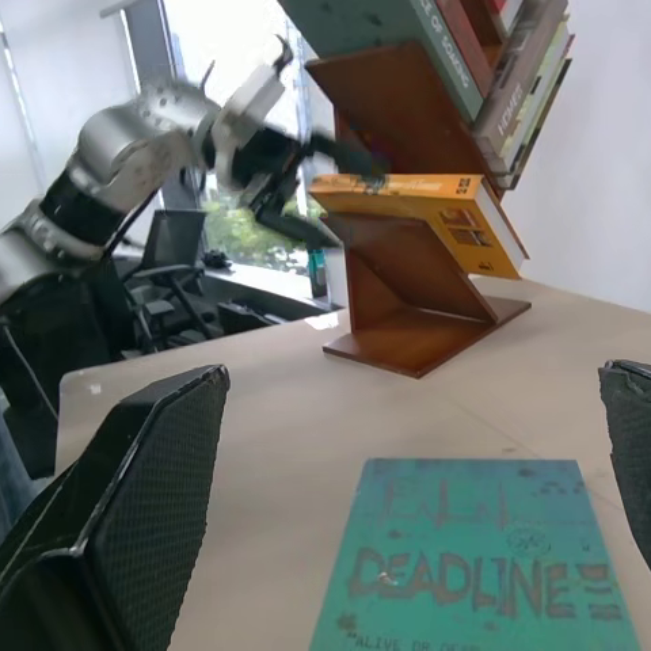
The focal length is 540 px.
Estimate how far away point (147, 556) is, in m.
0.07
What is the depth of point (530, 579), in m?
0.30
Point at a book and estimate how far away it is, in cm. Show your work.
Location: (469, 555)
Edge pixels: (338, 554), (608, 554)
Size in pixels = 608 - 338 = 270 px
Actual size ~ 16.2 cm
Distance from the camera = focal length * actual size / size in pixels = 540 * 16.2 / 270 = 32.4 cm
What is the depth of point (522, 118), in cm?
63.2
